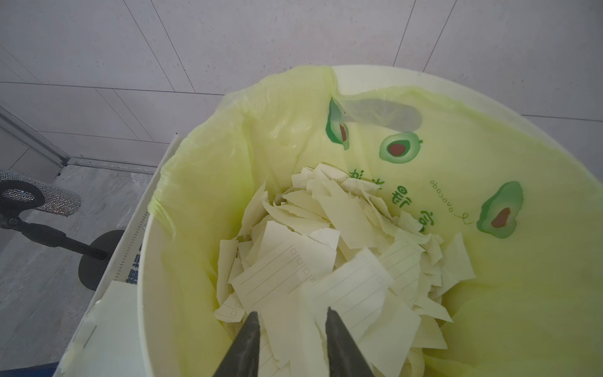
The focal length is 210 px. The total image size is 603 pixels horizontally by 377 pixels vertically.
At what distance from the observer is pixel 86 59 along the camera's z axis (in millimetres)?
314

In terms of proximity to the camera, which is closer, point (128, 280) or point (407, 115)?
point (128, 280)

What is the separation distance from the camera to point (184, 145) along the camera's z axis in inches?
5.76

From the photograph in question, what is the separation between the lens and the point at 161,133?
1.371 ft

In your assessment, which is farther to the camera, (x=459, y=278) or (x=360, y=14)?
(x=360, y=14)

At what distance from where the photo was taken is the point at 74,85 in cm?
35.6

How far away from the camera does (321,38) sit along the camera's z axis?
0.249 m

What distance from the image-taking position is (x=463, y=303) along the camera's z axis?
0.608ft

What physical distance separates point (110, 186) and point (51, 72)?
25.6 centimetres

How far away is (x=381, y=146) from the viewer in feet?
0.713

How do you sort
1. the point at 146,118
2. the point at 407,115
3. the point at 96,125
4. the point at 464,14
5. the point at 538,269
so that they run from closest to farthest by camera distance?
1. the point at 538,269
2. the point at 407,115
3. the point at 464,14
4. the point at 146,118
5. the point at 96,125

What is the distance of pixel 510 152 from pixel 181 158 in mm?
233

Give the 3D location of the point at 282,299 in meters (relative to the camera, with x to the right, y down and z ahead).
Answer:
(-0.008, 0.080, 0.181)

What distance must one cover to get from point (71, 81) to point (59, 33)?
0.280ft

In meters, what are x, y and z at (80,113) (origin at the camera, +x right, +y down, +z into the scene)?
(-0.413, -0.158, 0.412)

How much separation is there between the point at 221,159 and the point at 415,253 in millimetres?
209

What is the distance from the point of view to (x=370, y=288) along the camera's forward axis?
0.183 m
